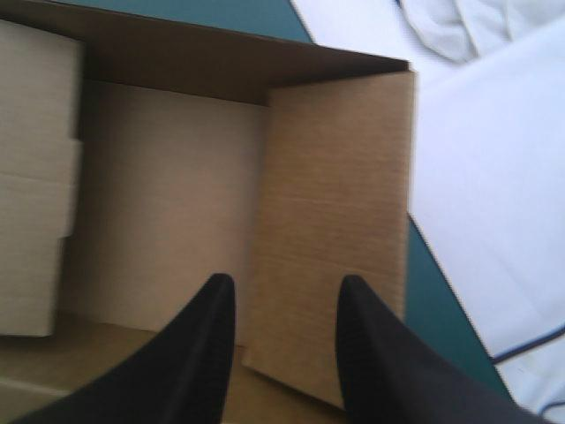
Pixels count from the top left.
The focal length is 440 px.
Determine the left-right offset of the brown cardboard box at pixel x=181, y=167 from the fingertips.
It comes to 69 millimetres to the left.
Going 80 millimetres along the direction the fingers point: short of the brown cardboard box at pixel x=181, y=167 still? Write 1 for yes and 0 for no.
1
